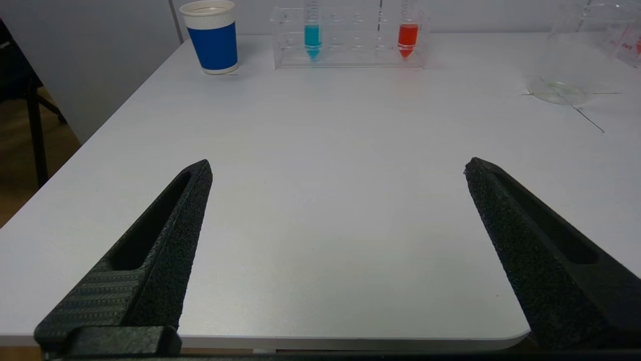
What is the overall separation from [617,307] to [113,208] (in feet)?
1.118

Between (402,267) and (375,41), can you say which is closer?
(402,267)

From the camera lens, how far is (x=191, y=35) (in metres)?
0.469

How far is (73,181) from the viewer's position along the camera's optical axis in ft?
1.076

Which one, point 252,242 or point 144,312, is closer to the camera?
point 144,312

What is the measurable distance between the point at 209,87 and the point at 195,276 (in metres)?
0.317

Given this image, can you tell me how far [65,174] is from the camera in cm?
33.7

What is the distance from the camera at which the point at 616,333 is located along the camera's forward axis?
0.062 m

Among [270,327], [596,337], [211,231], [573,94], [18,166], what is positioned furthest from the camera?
[18,166]

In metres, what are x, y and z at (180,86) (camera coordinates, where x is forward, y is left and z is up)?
(0.478, 0.204, 0.135)

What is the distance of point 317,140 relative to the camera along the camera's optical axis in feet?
1.210

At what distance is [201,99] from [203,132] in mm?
85

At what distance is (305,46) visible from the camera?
1.726 ft

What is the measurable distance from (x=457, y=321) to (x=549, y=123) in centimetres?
30.0

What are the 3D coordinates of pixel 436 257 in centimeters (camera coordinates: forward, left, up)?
(24.9, -9.2, -6.2)

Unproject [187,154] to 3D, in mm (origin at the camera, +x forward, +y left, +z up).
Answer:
(355, 144, 26)

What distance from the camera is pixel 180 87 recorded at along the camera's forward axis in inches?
18.72

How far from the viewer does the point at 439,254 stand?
250mm

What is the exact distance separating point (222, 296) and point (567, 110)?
0.454 meters

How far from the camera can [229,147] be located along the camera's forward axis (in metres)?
0.363

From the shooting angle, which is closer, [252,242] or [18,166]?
[252,242]

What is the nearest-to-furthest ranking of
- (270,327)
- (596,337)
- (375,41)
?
(596,337), (270,327), (375,41)
